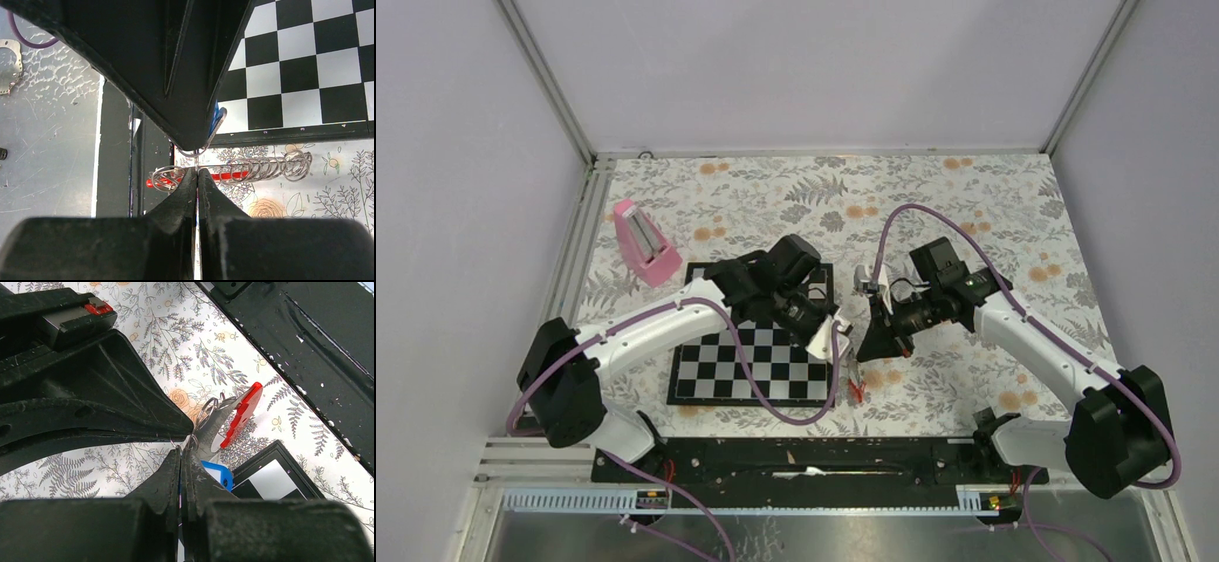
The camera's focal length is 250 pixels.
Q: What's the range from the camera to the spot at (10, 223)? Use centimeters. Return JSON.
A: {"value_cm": 44.0}
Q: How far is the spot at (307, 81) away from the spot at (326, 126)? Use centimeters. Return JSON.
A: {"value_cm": 4.9}
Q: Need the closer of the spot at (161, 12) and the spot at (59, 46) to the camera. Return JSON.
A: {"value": "spot at (161, 12)"}
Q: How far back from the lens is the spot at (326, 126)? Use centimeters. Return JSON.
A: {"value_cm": 23.0}
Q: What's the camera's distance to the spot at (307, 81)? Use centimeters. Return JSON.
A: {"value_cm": 24.5}
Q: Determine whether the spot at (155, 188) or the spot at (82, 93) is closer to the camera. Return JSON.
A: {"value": "spot at (155, 188)"}
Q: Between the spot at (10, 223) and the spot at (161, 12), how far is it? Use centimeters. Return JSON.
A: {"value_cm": 49.7}
